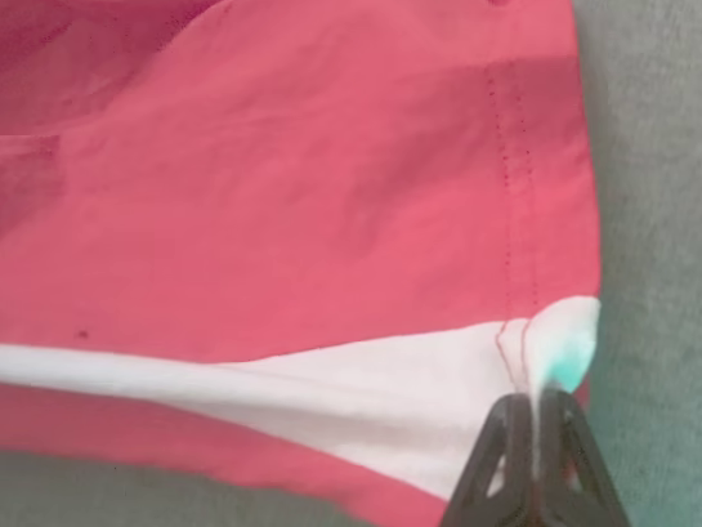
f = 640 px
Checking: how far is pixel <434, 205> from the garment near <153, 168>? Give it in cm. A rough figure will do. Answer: 9
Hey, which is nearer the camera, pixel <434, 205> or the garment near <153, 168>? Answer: pixel <434, 205>
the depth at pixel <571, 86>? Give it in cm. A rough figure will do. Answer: 15
